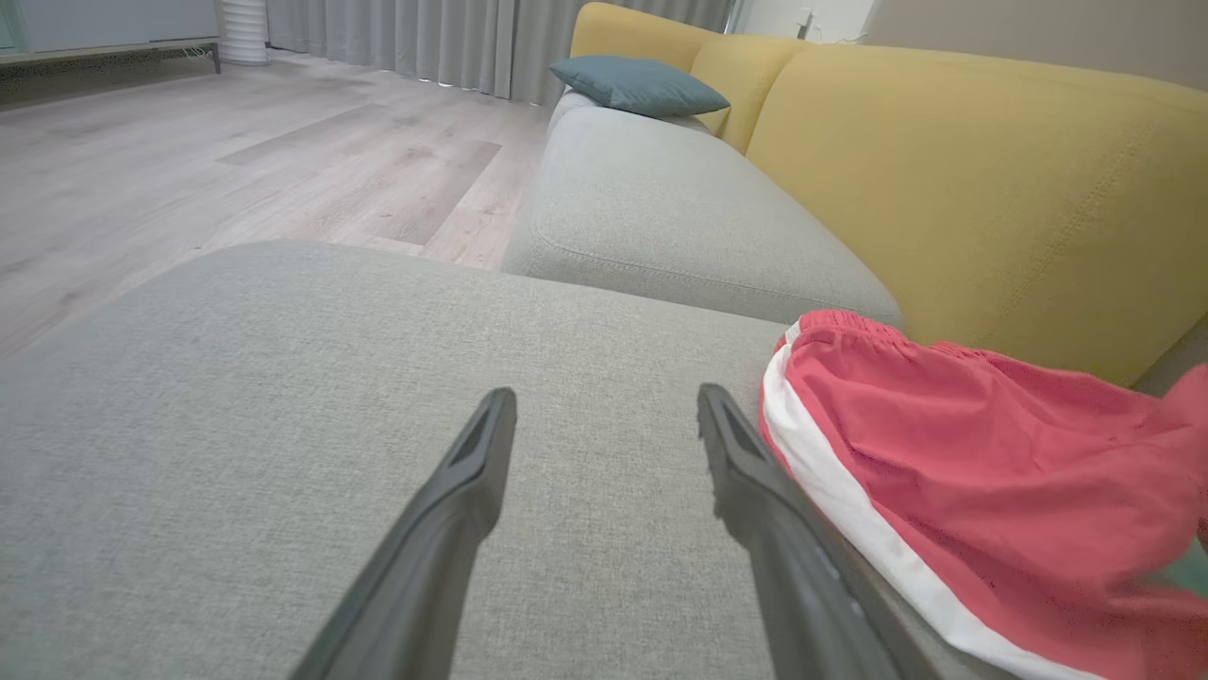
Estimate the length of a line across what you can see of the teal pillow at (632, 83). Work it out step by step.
Actual span ≈ 63.9 cm
Endpoints: (553, 65), (727, 106)
Span in pixels = sqrt((727 - 553)^2 + (106 - 65)^2) = 179 px
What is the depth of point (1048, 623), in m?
0.194
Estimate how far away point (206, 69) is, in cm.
220.3
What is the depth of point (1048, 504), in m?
0.210
